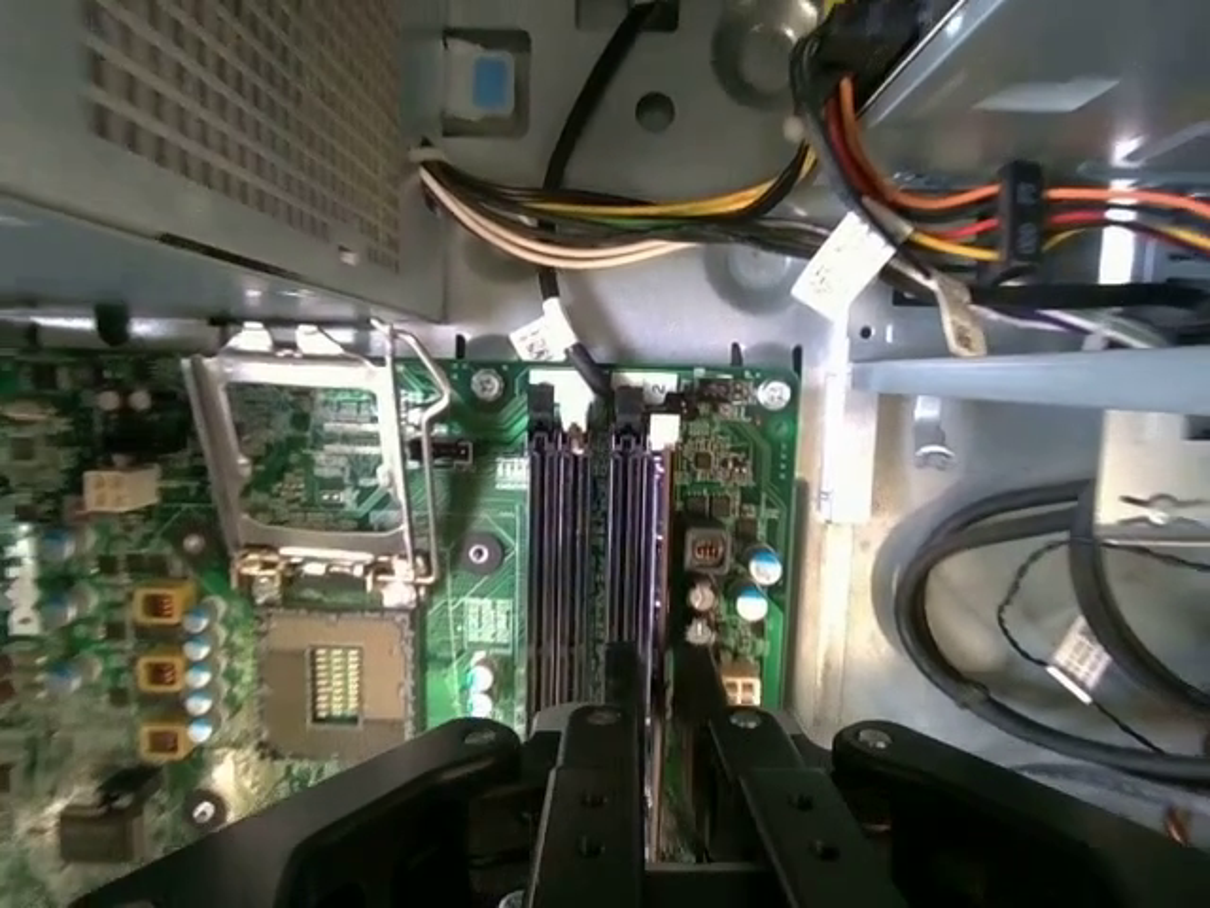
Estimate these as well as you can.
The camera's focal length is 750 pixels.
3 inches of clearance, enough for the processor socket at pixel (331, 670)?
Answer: Yes
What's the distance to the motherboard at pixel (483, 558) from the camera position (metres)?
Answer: ~0.193 metres
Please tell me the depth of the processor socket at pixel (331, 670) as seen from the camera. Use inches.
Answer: ~7.7 inches
